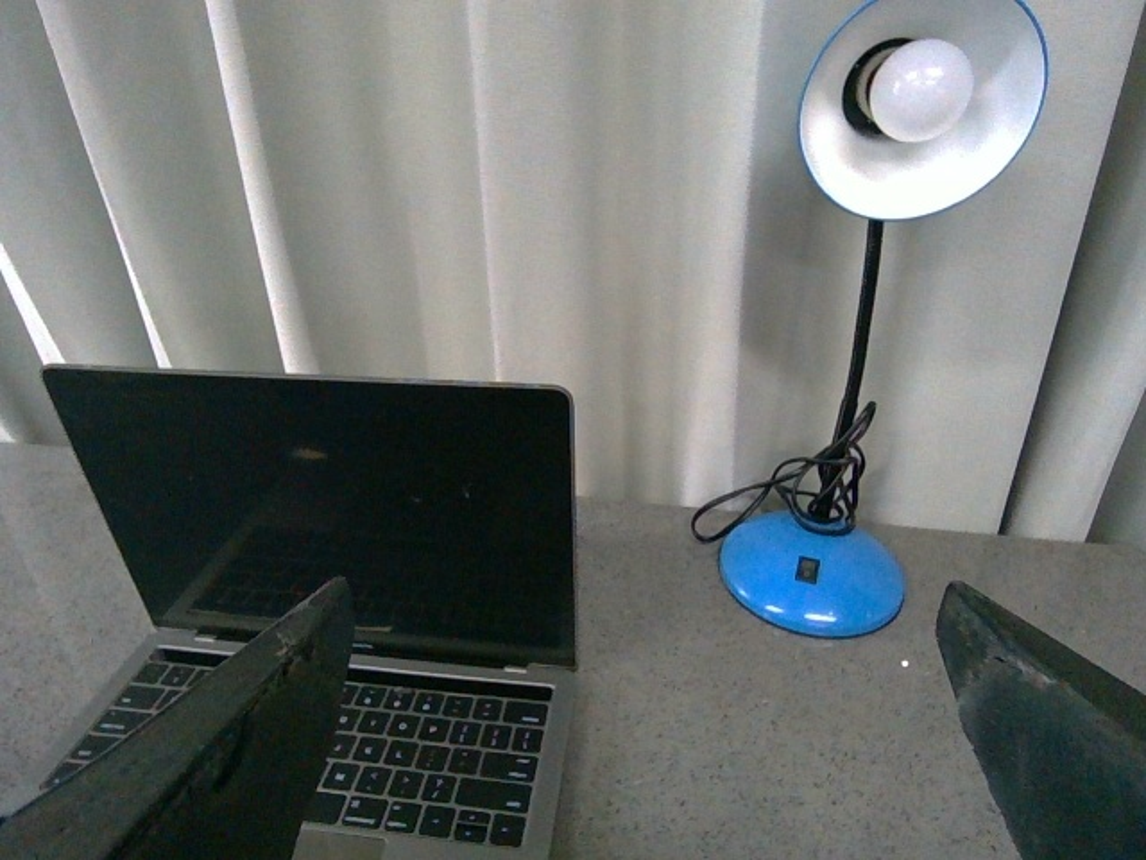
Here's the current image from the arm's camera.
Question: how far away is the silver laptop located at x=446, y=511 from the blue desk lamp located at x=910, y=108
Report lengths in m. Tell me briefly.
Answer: Close to 0.322 m.

